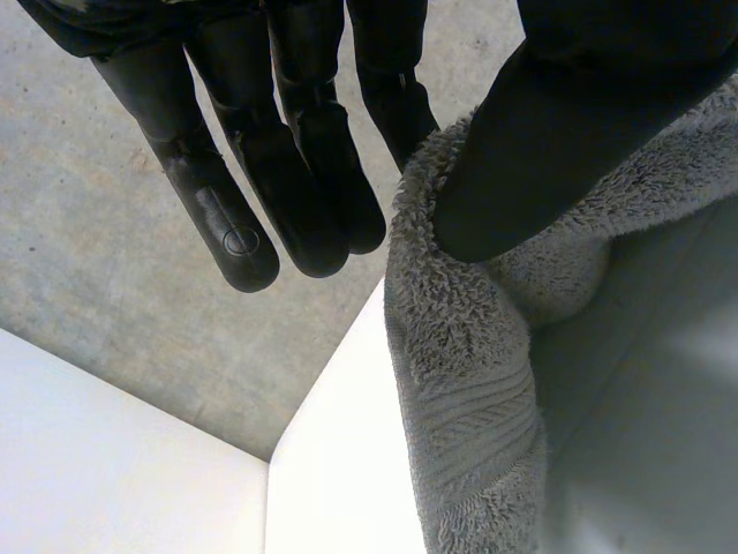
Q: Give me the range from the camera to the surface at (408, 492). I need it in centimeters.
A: 32.4
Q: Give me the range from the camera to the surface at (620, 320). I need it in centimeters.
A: 24.2
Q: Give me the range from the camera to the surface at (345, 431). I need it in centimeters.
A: 50.4
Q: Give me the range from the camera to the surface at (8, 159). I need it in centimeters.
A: 63.6
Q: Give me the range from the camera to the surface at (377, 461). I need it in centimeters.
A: 39.3
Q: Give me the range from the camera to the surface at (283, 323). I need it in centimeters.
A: 74.1
